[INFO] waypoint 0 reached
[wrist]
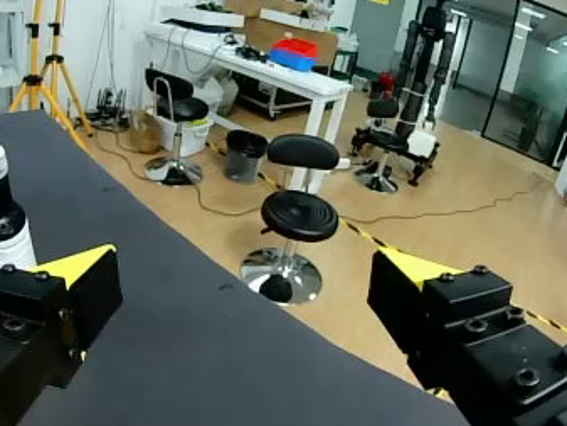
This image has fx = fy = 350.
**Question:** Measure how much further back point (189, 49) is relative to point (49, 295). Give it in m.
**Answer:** 1.9 m farther.

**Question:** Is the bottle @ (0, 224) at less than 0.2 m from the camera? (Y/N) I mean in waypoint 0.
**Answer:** N

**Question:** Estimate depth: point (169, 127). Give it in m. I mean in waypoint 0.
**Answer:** 2.1 m.

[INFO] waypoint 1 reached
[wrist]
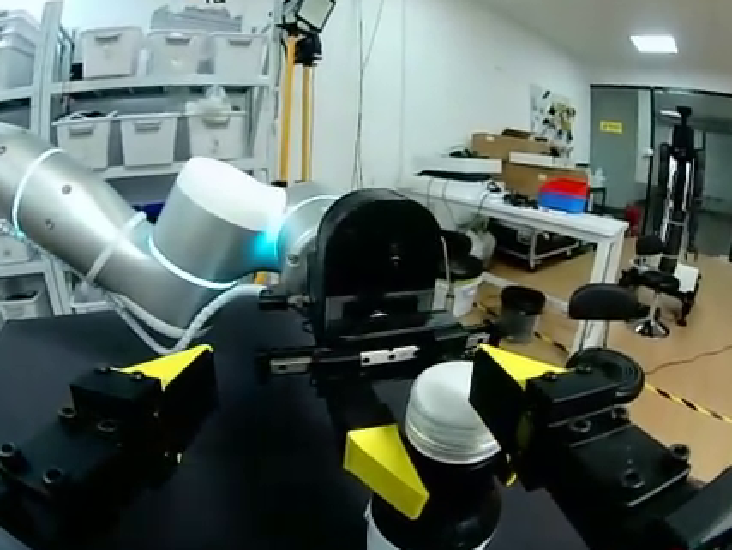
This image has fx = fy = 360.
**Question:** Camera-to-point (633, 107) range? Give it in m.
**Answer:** Roughly 3.6 m from the viewpoint.

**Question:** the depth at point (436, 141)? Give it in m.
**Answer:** 2.7 m.

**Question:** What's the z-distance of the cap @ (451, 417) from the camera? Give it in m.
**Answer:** 0.1 m, roughly.

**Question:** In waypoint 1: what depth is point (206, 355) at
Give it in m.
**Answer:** Roughly 0.1 m.

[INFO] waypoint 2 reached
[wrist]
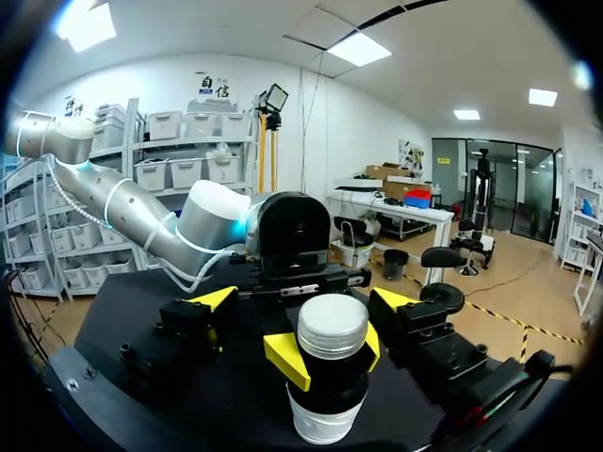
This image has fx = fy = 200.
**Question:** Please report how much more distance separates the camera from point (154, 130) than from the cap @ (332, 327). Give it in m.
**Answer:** That's about 1.0 m.

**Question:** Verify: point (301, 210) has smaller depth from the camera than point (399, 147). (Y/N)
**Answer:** Y

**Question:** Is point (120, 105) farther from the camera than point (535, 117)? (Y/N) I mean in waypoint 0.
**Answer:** N

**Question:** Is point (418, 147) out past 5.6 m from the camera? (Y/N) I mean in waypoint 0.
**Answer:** N

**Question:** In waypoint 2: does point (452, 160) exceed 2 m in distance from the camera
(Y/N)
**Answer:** Y

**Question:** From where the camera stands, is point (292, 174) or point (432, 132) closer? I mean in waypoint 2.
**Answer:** Should be point (292, 174).

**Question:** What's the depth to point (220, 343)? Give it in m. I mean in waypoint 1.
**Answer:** Maybe 0.5 m.

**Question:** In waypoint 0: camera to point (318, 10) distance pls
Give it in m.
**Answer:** About 3.9 m.

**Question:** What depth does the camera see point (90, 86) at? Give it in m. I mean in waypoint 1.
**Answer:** It's roughly 1.0 m from the lens.

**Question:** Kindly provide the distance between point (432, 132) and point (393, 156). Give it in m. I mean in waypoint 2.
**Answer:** My estimate is 2.3 m.

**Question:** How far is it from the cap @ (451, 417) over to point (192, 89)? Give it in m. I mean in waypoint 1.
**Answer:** Roughly 1.9 m in a straight line.

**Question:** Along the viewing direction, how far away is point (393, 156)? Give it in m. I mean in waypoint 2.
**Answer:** I'd estimate 3.4 m.

